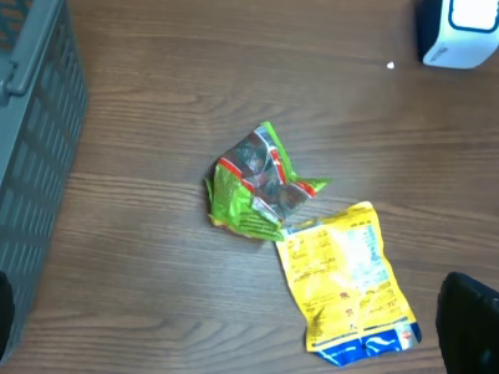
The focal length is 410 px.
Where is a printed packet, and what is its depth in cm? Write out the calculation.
Pixel: (349, 297)
Endpoints: (299, 305), (392, 273)
Span in pixels = √((392 - 299)² + (305 - 273)²) = 98 px
True span ≈ 12.3 cm
Distance from the camera = focal length × true span / span in pixels = 410 × 12.3 / 98 = 51.5 cm
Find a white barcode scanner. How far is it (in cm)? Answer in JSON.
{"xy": [462, 5], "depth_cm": 54.6}
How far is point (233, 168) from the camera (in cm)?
47.6
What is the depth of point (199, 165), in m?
0.525
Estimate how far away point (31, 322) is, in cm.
45.8
